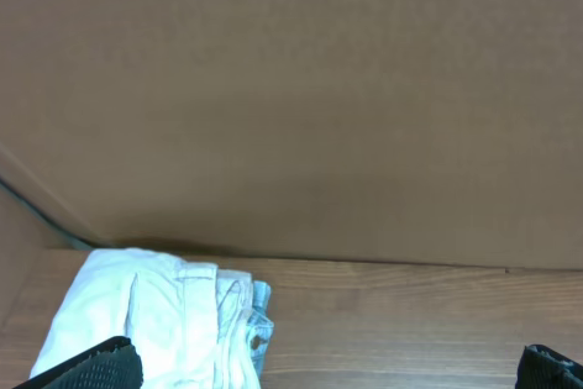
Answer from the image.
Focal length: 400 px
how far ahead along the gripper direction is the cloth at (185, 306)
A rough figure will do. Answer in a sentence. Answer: It's 31 centimetres.
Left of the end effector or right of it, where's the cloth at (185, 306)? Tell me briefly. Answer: Easy: left.
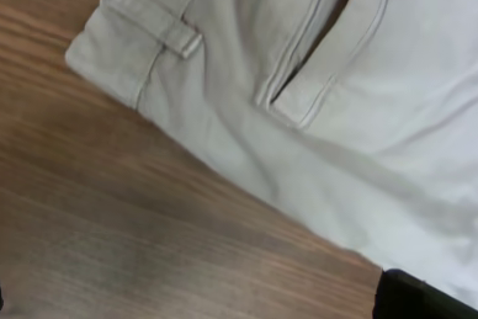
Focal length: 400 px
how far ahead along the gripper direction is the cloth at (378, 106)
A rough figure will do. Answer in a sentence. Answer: It's 13 centimetres.
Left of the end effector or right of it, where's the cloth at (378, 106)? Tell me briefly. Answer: Easy: right.
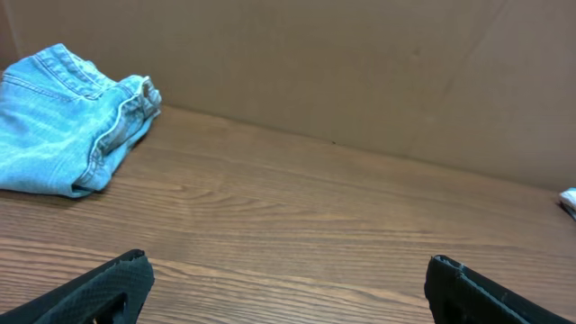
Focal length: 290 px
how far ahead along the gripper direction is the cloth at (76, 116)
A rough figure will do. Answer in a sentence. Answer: It's 30 centimetres.
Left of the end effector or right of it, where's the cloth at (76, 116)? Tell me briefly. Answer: Easy: left.
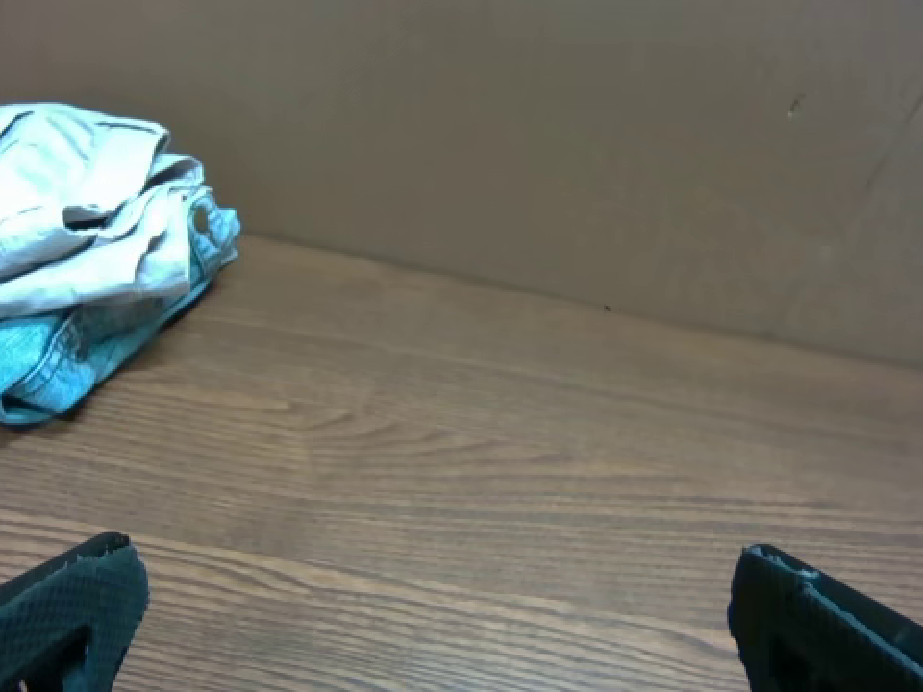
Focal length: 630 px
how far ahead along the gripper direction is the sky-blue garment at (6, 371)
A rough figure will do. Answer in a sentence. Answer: It's 20 centimetres.
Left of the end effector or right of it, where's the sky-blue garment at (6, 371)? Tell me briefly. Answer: Easy: left.
